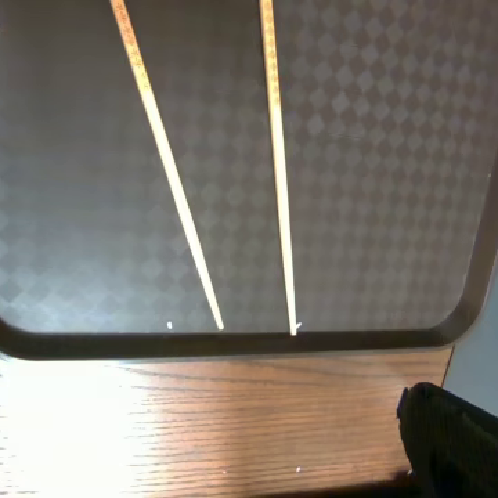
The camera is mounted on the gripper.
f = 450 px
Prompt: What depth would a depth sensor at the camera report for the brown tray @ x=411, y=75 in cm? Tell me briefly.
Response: I'd estimate 32.9 centimeters.

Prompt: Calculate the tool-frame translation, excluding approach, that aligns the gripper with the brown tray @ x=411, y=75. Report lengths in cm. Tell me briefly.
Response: Jog 16.4 centimeters to the right and 4.3 centimeters up.

